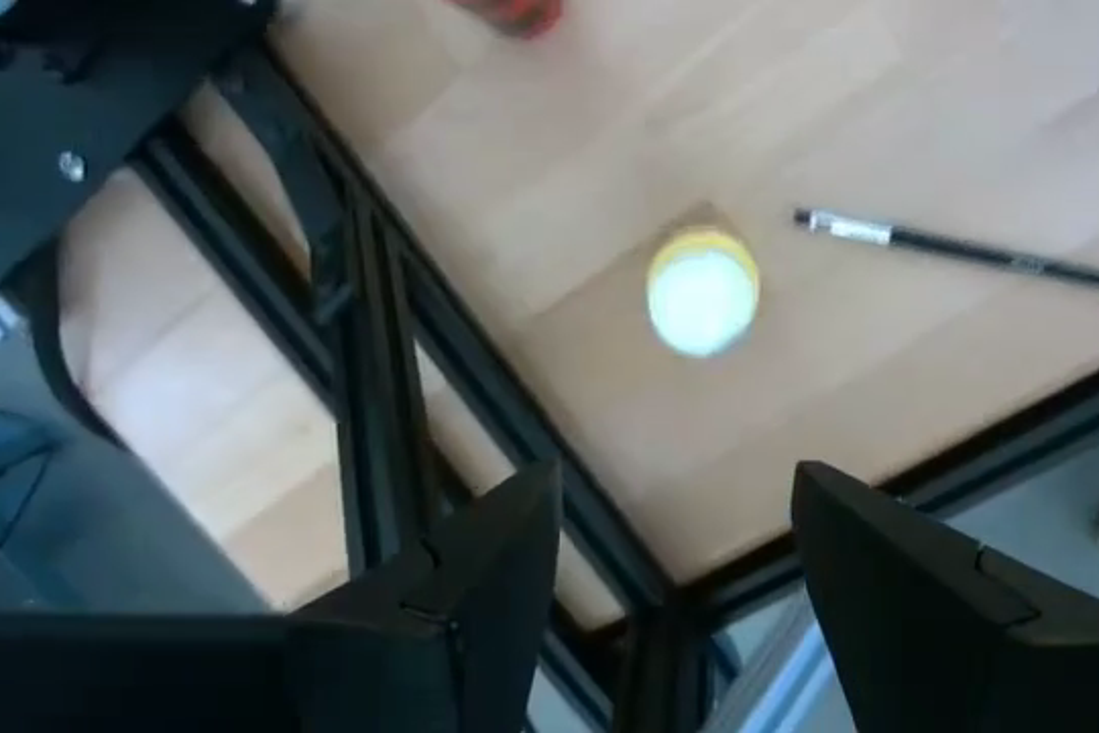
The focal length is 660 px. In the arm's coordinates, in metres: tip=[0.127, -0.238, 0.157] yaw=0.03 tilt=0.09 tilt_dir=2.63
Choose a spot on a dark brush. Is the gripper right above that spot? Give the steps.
Dark brush: pixel (981, 249)
Spot straight below the gripper: (673, 297)
Gap right in the picture ≈ 0.116 m
Gap up in the picture ≈ 0.022 m
Picture right, in the arm's axes = (cos(yaw), sin(yaw)) = (cos(0.03), sin(0.03)) = (1.000, 0.030)
Picture up, in the arm's axes = (-sin(yaw), cos(yaw)) = (-0.030, 1.000)
Move = gap right × picture right + gap up × picture up = 0.116 × (1.000, 0.030) + 0.022 × (-0.030, 1.000) = (0.115, 0.025) m
New position = tip + move = (0.127, -0.238) + (0.115, 0.025) = (0.242, -0.213) m
Distance to move = √(0.115² + 0.025²) = 0.118 m
Lined up (within 0.02 m)? 0.118 ≥ 0.02, so no
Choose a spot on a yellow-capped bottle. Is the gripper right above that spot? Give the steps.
Yellow-capped bottle: pixel (703, 296)
Spot straight below the gripper: (673, 297)
Gap right in the picture ≈ 0.007 m
Gap up in the picture ≈ 0.019 m
Picture right, in the arm's axes = (cos(yaw), sin(yaw)) = (cos(0.03), sin(0.03)) = (1.000, 0.030)
Picture up, in the arm's axes = (-sin(yaw), cos(yaw)) = (-0.030, 1.000)
Move = gap right × picture right + gap up × picture up = 0.007 × (1.000, 0.030) + 0.019 × (-0.030, 1.000) = (0.006, 0.019) m
New position = tip + move = (0.127, -0.238) + (0.006, 0.019) = (0.133, -0.219) m
Distance to move = √(0.006² + 0.019²) = 0.01992 m
Lined up (within 0.02 m)? 0.01992 < 0.02, so yes
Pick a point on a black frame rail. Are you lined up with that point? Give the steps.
Black frame rail: pixel (365, 304)
Spot straight below the gripper: (673, 297)
Gap right in the picture ≈ -0.104 m
Gap up in the picture ≈ 0.007 m
Picture right, in the arm's axes = (cos(yaw), sin(yaw)) = (cos(0.03), sin(0.03)) = (1.000, 0.030)
Picture up, in the arm's axes = (-sin(yaw), cos(yaw)) = (-0.030, 1.000)
Move = gap right × picture right + gap up × picture up = -0.104 × (1.000, 0.030) + 0.007 × (-0.030, 1.000) = (-0.104, 0.004) m
New position = tip + move = (0.127, -0.238) + (-0.104, 0.004) = (0.023, -0.234) m
Distance to move = √((-0.104)² + 0.004²) = 0.104 m
Lined up (within 0.02 m)? 0.104 ≥ 0.02, so no
